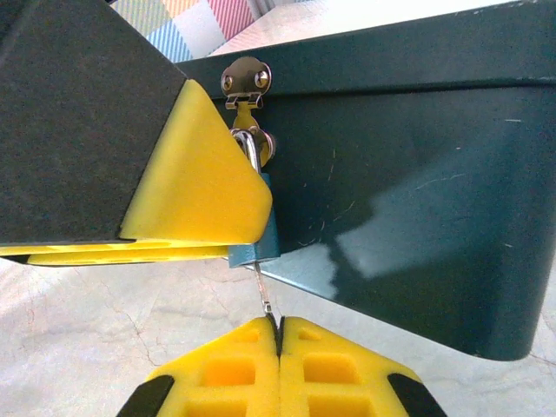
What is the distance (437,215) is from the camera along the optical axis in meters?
0.080

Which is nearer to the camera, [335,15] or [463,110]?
[463,110]

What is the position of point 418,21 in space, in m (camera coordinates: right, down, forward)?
(0.032, -0.042, 0.076)

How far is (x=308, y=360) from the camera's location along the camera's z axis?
0.071m

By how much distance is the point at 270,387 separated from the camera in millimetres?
60

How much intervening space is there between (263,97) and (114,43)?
53 millimetres

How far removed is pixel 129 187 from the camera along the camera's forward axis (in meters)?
0.063

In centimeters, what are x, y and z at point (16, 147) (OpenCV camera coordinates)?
(-4.0, -1.0, 5.3)

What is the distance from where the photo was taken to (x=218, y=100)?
12.7cm

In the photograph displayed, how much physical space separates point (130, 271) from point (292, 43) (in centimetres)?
25.4

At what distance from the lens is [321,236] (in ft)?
0.334

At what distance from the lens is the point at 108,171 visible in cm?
6.1

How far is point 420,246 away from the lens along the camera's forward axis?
83 millimetres

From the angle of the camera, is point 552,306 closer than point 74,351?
Yes

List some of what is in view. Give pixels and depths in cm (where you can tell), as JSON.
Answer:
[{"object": "key", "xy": [265, 291]}, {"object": "padlock", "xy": [265, 237], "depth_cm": 9.5}]

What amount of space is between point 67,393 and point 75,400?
1.1 centimetres

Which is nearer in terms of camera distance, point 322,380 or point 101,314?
point 322,380

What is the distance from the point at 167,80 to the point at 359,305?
7.4 cm
